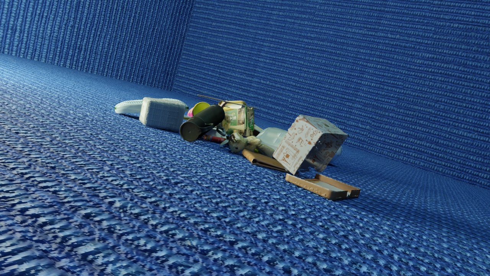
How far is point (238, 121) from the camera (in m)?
1.259
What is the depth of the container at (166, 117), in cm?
108.9
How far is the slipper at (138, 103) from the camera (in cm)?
118.0
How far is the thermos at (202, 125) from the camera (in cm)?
108.3
